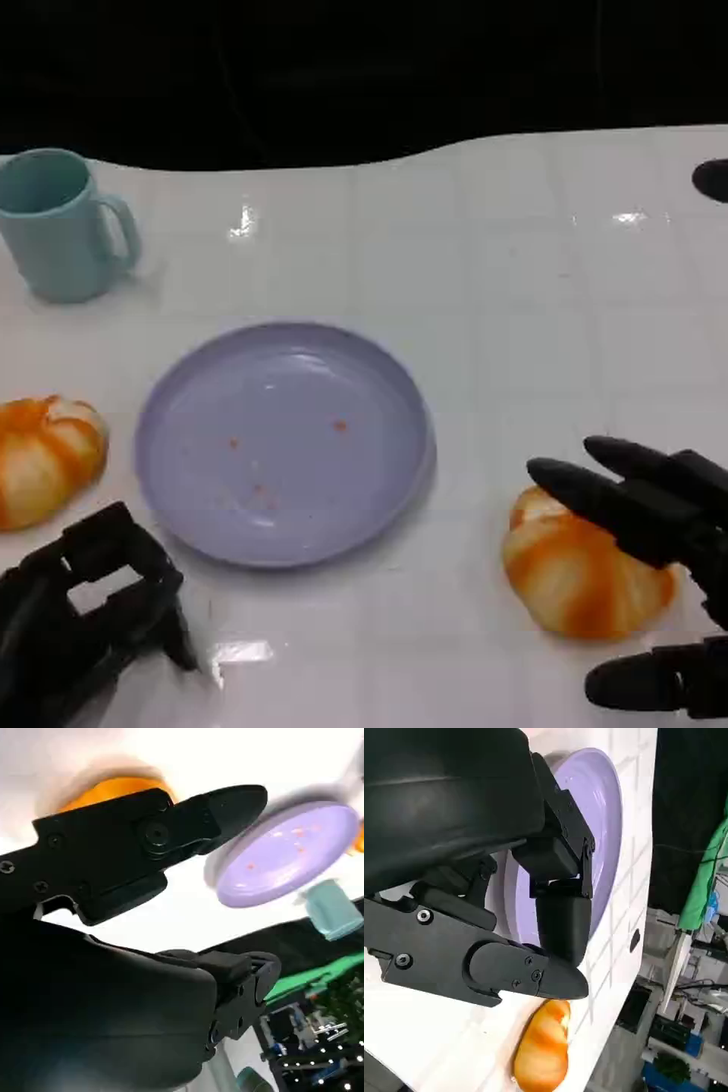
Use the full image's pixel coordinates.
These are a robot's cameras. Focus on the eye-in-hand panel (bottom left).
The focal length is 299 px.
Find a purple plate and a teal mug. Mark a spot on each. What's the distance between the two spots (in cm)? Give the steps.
Purple plate: pixel (286, 853), depth ≈ 39.7 cm
Teal mug: pixel (330, 911), depth ≈ 55.0 cm
Gap in the image plane ≈ 13.8 cm
Depth gap = 55.0 − 39.7 = 15.3 cm
Distance = √(gap in the image plane² + depth gap²) = √(13.8² + 15.3²) = 20.6 cm
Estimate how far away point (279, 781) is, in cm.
27.0
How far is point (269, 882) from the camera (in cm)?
43.8
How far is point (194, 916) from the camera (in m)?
0.457
